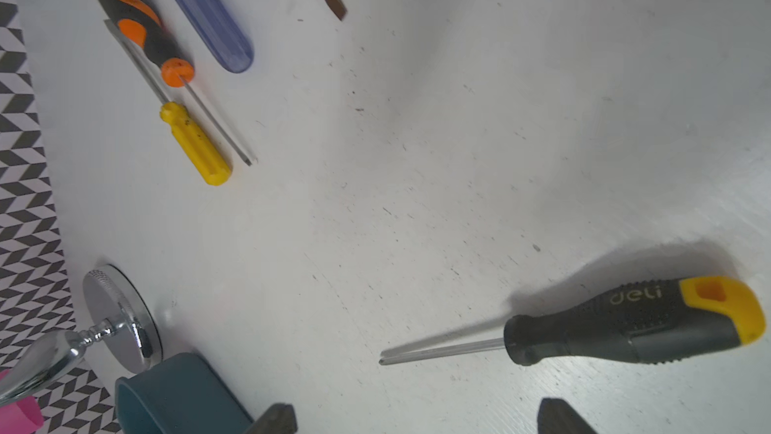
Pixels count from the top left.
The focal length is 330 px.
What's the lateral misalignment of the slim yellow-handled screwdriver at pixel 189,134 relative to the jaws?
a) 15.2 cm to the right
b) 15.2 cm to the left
b
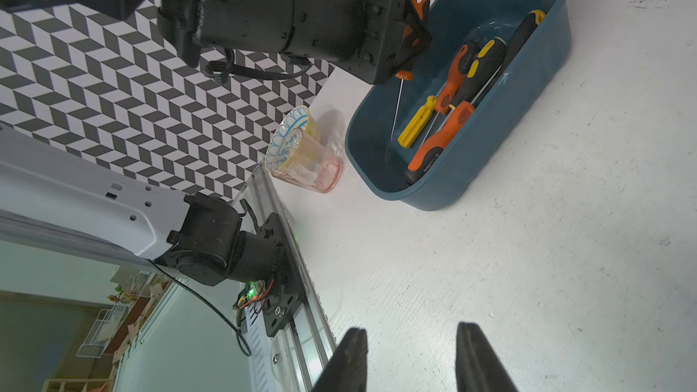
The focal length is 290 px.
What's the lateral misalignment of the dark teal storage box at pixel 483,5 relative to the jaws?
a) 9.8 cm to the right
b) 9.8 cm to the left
a
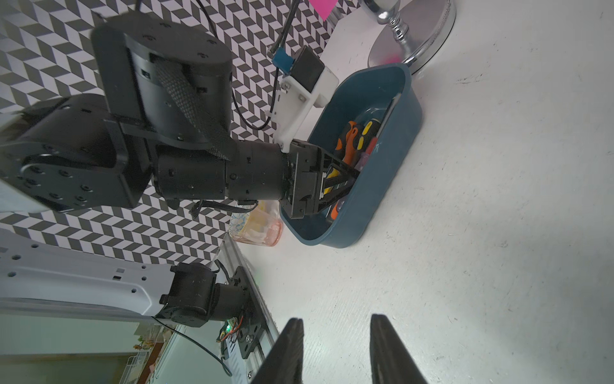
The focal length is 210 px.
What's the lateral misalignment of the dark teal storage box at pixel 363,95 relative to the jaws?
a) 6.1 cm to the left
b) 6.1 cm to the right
b
